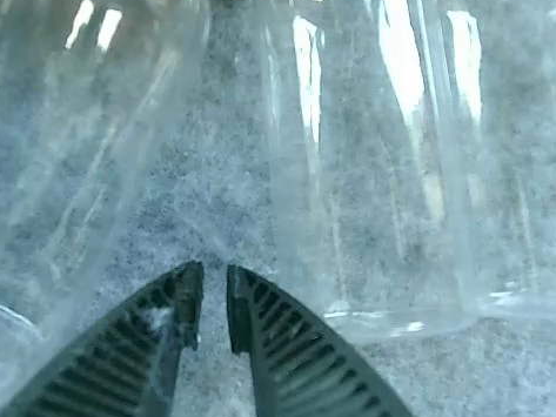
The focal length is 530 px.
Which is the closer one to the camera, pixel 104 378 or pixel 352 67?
pixel 104 378

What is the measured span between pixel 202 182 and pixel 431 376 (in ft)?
0.252

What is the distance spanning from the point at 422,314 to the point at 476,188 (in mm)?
37

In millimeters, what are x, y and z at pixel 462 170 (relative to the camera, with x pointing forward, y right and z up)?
(145, 50, 10)

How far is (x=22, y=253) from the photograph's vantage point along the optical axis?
13.0cm

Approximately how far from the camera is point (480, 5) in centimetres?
14.9

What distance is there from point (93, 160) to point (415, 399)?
0.102 metres

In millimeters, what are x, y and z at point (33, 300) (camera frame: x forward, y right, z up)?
(129, -60, -22)

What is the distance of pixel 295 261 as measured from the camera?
0.452 ft

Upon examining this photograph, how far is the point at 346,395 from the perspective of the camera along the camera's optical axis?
0.090m

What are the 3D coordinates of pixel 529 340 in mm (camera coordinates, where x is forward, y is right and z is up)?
(144, 65, -34)

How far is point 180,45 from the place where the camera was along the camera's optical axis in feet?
0.454

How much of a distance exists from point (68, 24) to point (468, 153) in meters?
0.112

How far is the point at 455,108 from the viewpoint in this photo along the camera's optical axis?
0.146 m

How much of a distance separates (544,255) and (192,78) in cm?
10.5

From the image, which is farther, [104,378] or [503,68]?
[503,68]

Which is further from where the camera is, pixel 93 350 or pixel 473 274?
pixel 473 274

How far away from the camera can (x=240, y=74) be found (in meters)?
0.139

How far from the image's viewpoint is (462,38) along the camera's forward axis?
0.148 m

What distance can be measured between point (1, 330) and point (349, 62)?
112 mm

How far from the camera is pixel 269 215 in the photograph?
0.138m
